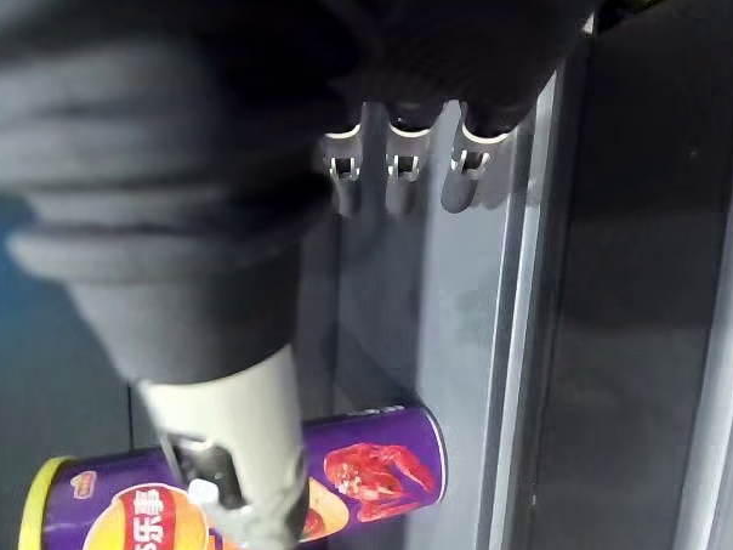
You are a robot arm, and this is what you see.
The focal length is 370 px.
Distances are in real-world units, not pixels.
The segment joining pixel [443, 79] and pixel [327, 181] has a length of 3.1 centimetres.
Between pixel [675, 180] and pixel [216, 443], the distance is 15.6 centimetres.
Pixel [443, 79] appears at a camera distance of 7.2 centimetres.
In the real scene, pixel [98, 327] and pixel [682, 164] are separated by 16.6 centimetres, point to point.
